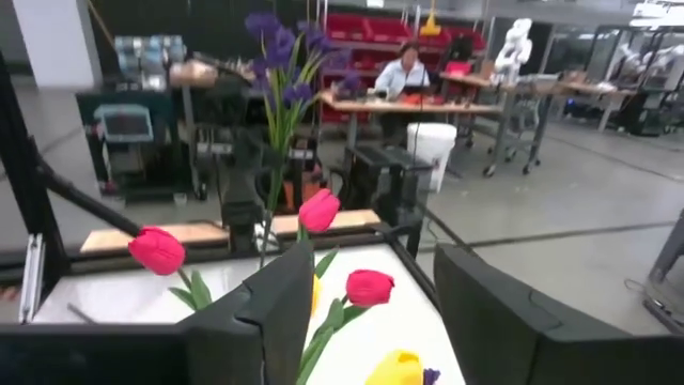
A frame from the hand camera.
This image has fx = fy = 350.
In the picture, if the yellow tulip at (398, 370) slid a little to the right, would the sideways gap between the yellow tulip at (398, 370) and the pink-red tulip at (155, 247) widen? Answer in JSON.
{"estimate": "yes"}
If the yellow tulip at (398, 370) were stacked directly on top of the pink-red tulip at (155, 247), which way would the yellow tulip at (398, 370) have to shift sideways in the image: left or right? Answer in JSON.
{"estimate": "left"}
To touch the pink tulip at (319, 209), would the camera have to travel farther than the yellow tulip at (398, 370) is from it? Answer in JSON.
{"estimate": "yes"}
